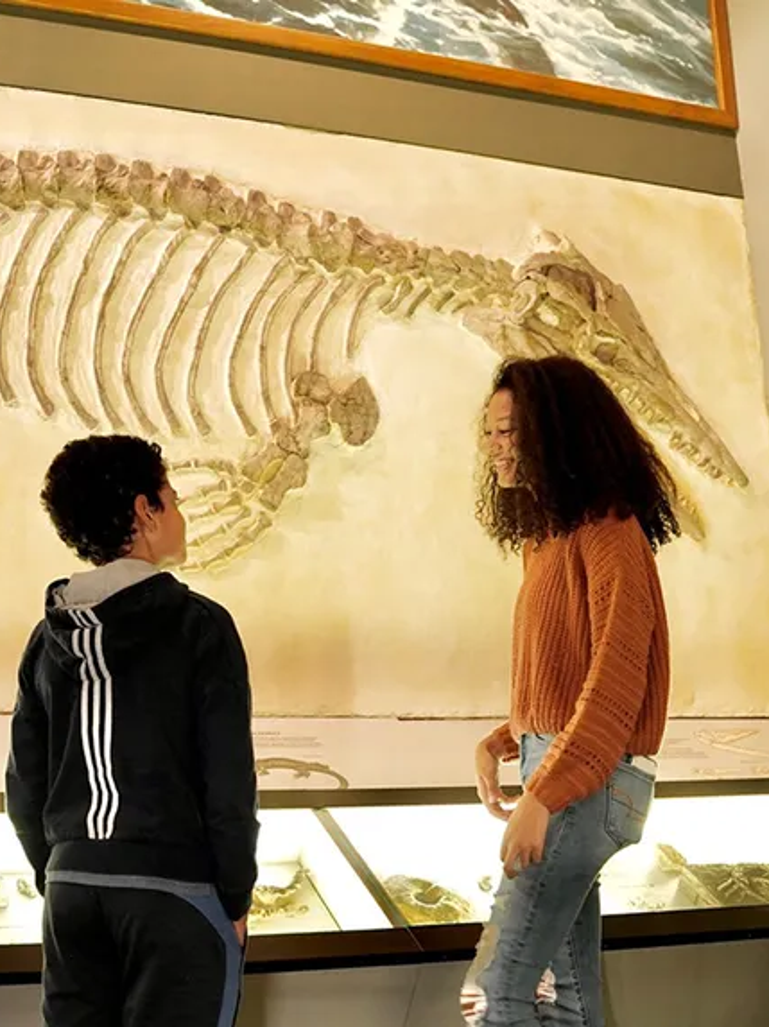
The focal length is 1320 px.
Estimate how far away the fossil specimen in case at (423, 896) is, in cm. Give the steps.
Endpoints: (381, 880), (476, 916)
Actual size ≈ 26.0 cm
Size in the image = sqrt((476 - 381)^2 + (916 - 880)^2) = 102 px
Depth = focal length * actual size / size in the image = 1320 * 26.0 / 102 = 336.5 cm
